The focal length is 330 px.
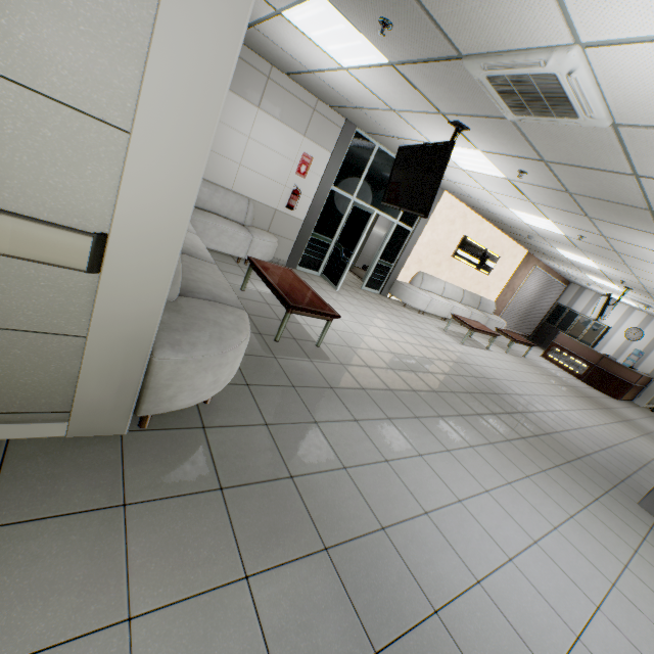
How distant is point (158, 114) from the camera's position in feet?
4.26

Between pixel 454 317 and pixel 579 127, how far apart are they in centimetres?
624

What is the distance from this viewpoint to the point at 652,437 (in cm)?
874

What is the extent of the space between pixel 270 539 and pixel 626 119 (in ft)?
13.2

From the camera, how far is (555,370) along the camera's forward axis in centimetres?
1173

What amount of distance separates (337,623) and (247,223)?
6.26m

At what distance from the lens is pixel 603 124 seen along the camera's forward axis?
277 cm

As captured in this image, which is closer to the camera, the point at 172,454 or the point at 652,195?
the point at 172,454

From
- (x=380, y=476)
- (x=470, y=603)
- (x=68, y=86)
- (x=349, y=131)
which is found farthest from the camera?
(x=349, y=131)

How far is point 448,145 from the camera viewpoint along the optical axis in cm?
376

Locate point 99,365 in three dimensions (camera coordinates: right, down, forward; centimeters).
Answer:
(-118, 20, 170)

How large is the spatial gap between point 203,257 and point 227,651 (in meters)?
3.30

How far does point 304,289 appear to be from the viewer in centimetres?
459

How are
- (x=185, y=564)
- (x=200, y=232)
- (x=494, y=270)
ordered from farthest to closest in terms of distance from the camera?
(x=494, y=270) → (x=200, y=232) → (x=185, y=564)

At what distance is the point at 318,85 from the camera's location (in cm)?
545

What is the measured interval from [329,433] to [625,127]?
3607mm

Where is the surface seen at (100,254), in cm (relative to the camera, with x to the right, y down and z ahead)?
(-100, -32, 144)

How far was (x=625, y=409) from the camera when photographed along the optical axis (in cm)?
1097

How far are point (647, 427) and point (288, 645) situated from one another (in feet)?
42.2

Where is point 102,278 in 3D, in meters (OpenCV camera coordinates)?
(-1.03, -0.22, 1.50)

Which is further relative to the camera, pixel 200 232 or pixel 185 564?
pixel 200 232

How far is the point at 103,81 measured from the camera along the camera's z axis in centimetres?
120

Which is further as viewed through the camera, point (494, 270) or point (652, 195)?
point (494, 270)
